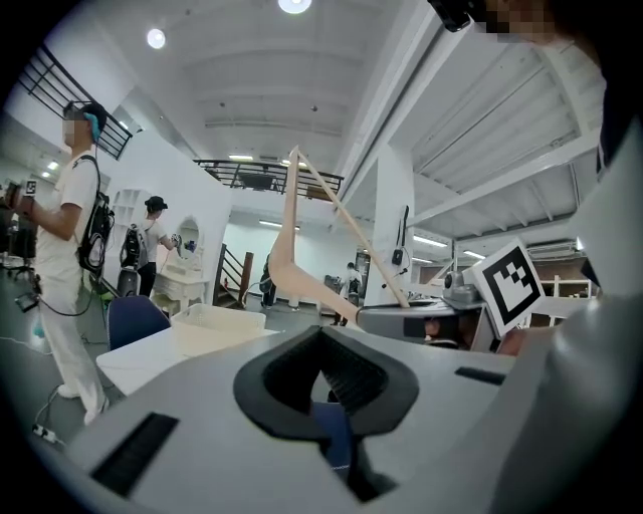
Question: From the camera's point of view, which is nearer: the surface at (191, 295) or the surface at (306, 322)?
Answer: surface at (191, 295)

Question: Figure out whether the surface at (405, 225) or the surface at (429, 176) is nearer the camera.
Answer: surface at (405, 225)

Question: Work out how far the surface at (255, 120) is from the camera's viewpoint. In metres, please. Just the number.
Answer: 4.07

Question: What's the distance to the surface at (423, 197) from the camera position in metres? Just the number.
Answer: 2.01

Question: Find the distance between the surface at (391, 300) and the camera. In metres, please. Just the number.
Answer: 0.96

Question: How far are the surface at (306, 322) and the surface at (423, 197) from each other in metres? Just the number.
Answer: 3.33

